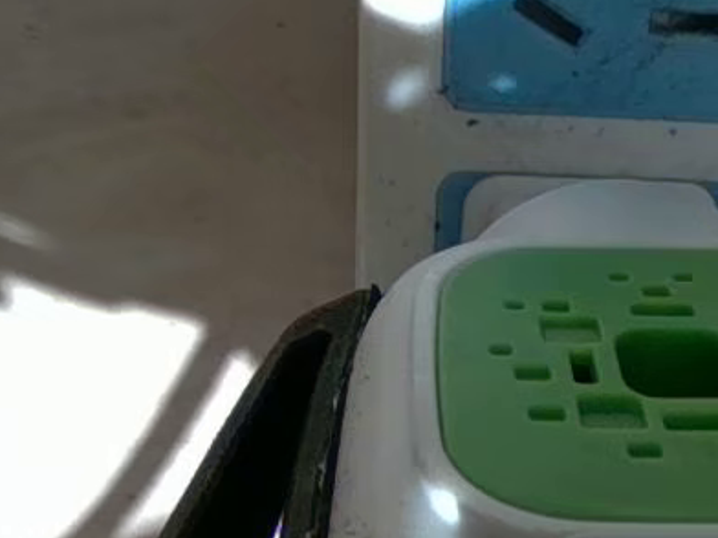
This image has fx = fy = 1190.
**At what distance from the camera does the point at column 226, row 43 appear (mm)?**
That's 165 mm.

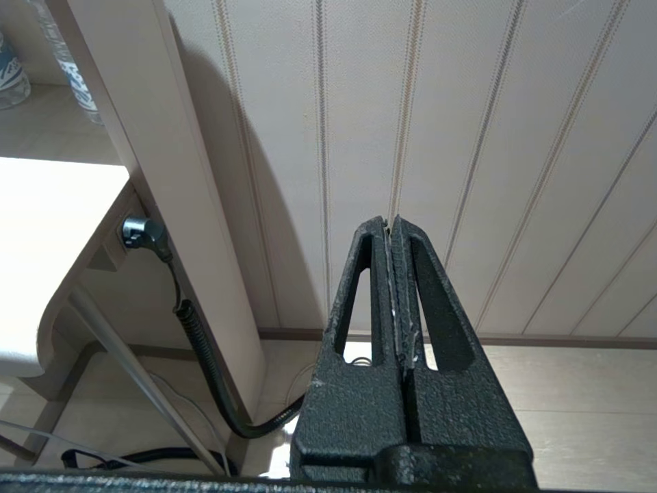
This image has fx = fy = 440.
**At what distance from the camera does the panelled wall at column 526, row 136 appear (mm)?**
That's 612 mm.

